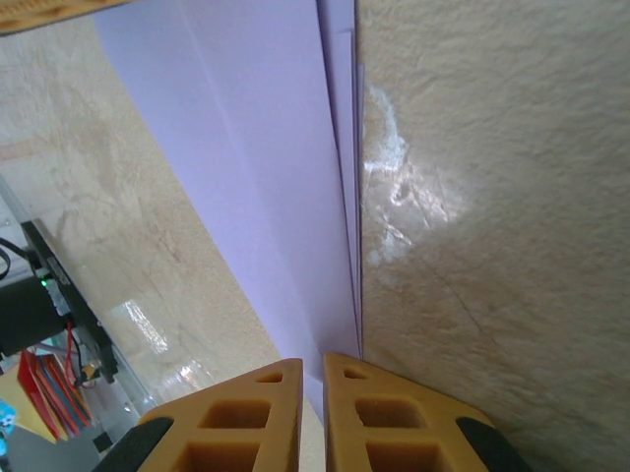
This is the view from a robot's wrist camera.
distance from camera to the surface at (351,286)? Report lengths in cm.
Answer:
7.7
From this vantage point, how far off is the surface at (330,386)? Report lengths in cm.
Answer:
7.7
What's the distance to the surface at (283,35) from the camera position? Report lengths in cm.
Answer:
6.5
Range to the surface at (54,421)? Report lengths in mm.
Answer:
699
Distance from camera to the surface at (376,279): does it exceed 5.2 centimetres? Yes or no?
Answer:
yes
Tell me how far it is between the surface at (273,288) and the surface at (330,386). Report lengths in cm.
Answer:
3.1
